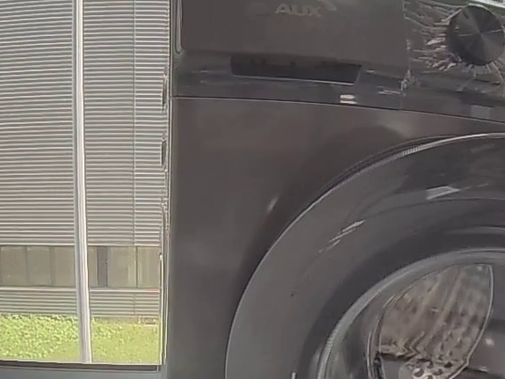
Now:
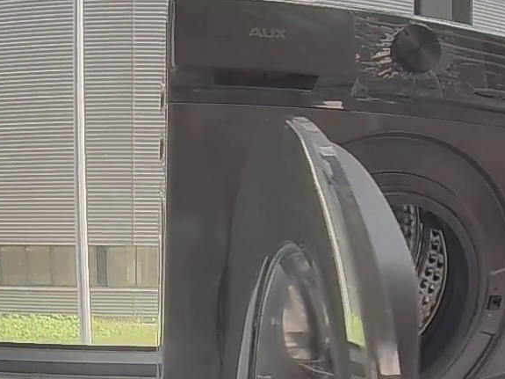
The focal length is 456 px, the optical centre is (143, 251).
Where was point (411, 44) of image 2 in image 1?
[470, 30]
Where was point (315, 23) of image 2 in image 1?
[357, 0]
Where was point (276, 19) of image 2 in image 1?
out of view
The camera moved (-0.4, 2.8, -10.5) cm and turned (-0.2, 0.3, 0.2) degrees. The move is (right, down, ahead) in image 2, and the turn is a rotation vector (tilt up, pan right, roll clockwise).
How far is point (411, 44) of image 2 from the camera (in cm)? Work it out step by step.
Match in image 1: (470, 30)
Lens distortion: too large to triangulate
Estimated depth ≈ 45.6 cm
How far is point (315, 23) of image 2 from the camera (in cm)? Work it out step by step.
Match in image 1: (357, 0)
Lens distortion: too large to triangulate
Estimated depth ≈ 46.4 cm
